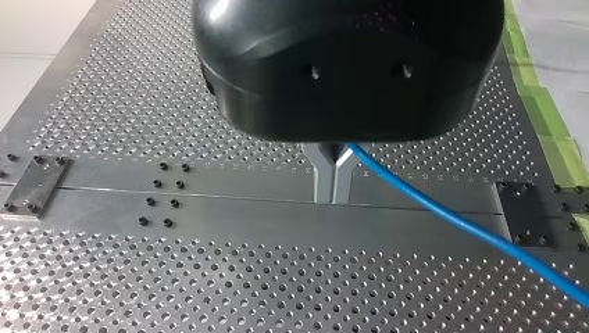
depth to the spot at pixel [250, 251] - 19.5 in
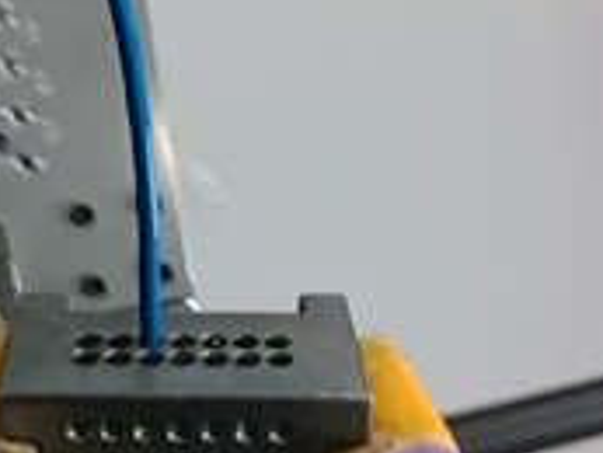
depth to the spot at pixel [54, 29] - 16.5 in
